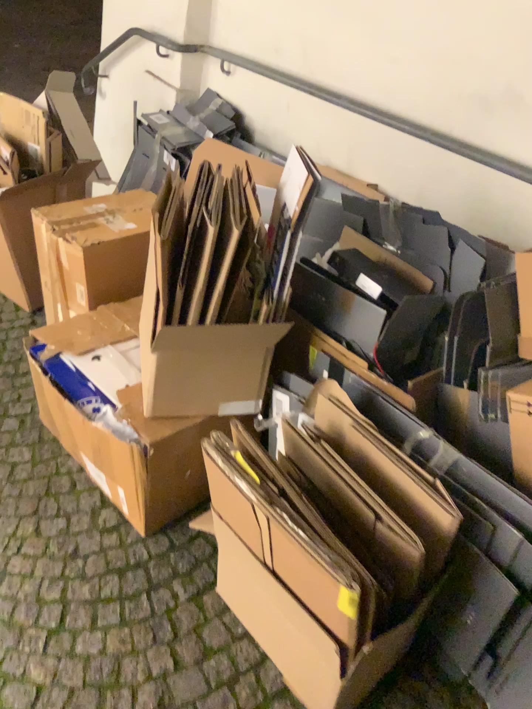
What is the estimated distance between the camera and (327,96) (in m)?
2.03

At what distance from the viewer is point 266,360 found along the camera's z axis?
1.46 m

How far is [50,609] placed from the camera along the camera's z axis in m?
1.35

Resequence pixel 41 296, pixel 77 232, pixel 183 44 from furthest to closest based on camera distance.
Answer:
pixel 183 44 → pixel 41 296 → pixel 77 232

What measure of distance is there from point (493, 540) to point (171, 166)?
1273mm

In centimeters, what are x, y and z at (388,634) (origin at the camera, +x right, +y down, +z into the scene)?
(23, 53, 108)

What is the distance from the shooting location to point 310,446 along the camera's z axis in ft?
3.86

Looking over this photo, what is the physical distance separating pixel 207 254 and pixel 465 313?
58cm

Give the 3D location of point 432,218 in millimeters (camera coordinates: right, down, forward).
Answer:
(420, -321, 1479)

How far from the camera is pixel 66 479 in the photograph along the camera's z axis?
1.65 meters

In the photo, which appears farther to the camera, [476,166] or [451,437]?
[476,166]

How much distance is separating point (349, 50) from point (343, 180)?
41cm

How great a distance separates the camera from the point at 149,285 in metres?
1.37

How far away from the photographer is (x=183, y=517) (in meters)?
1.60

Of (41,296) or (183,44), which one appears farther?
(183,44)

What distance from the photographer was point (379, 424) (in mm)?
1276

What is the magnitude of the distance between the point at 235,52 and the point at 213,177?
1333mm

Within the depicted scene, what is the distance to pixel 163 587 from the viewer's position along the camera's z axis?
1421 millimetres

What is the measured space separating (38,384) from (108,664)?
752 millimetres

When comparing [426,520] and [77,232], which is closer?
[426,520]

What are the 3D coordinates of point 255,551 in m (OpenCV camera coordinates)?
(-0.02, 0.39, 1.12)

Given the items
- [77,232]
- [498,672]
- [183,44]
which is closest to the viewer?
[498,672]

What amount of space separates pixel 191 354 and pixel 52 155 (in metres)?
1.26
